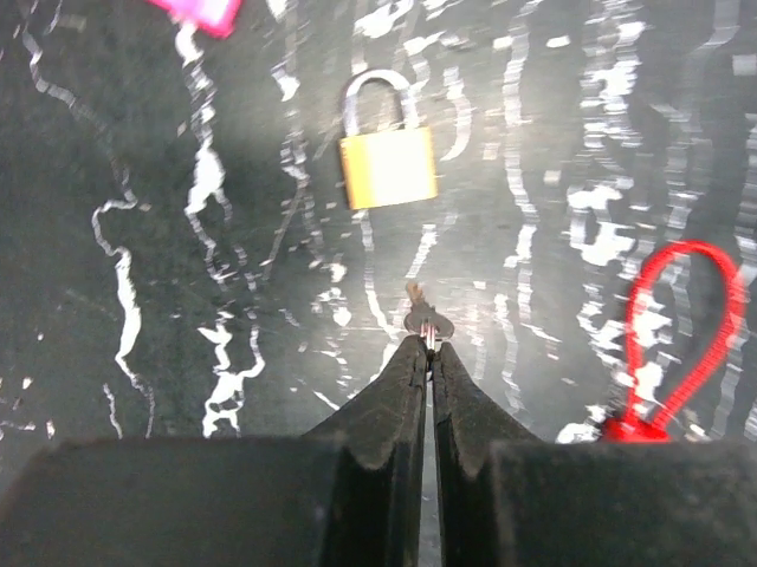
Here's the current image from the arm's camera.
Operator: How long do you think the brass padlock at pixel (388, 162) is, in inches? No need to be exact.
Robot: 2 in
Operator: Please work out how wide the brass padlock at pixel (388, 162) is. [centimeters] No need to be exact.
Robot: 4 cm
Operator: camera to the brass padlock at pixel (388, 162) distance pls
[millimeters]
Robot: 220 mm
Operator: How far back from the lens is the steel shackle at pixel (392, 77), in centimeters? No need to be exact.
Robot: 22 cm
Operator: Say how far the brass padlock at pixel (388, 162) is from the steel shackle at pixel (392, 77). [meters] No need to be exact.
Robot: 0.04 m
